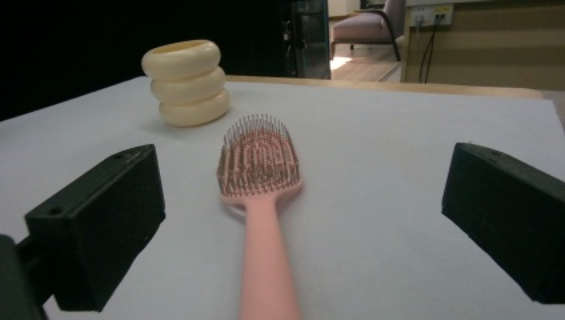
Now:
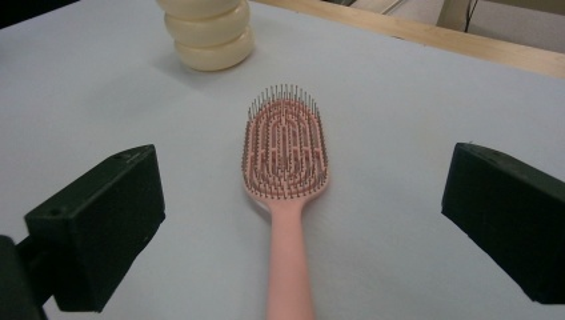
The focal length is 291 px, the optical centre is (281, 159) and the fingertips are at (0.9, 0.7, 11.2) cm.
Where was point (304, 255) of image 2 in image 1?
[281, 241]
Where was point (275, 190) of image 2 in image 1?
[249, 190]
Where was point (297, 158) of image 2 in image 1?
[271, 168]
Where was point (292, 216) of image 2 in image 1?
[267, 206]
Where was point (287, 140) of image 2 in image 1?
[260, 158]
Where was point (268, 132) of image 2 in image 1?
[243, 154]
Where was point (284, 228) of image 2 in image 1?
[259, 217]
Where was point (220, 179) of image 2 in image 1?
[197, 198]
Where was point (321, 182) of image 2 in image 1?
[294, 182]
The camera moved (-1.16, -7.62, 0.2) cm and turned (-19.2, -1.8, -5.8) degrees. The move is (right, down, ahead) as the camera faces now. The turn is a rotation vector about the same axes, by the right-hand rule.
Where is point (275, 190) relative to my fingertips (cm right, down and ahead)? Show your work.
In image 1: (249, 190)
Lens distortion: small
Corrected for the turn = (249, 190) rotated by (19.2, 1.8, 5.8) degrees = (260, 88)
Disparity in y = 88 - 190 = -102 px
Pixels from centre = 88 - 159 = -71 px
Depth = (focal length * move down - pixels from centre * move ahead) / disparity = (291 * (-7.62) - (-71) * 0.2) / (-102) = (-2217.42 - (-14.2)) / (-102) = -2203.22 / (-102) = 21.6 cm
Right of the camera = (x - centre x) * depth / focal length = (275 - 281) * 21.6 / 291 = -0.4 cm
Down from the camera = (y - centre y) * depth / focal length = (190 - 159) * 21.6 / 291 = 2.3 cm
From the fingertips = (right, down, depth) - fingertips = (-0.4, 2.3, 21.6) - (0.9, 0.7, 11.2) = (-1.3, 1.6, 10.4) cm
Between the fingers? no
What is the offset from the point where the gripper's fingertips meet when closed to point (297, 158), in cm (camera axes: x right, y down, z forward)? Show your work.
In image 1: (271, 168)
Lens distortion: small
Corrected for the turn = (271, 168) rotated by (19.2, 1.8, 5.8) degrees = (284, 67)
Disparity in y = 67 - 158 = -91 px
Pixels from centre = 67 - 159 = -92 px
Depth = (focal length * move down - pixels from centre * move ahead) / disparity = (291 * (-7.62) - (-92) * 0.2) / (-91) = (-2217.42 - (-18.4)) / (-91) = -2199.02 / (-91) = 24.2 cm
Right of the camera = (x - centre x) * depth / focal length = (297 - 281) * 24.2 / 291 = 1.3 cm
Down from the camera = (y - centre y) * depth / focal length = (158 - 159) * 24.2 / 291 = -0.1 cm
From the fingertips = (right, down, depth) - fingertips = (1.3, -0.1, 24.2) - (0.9, 0.7, 11.2) = (0.4, -0.8, 13.0) cm
Between the fingers? no
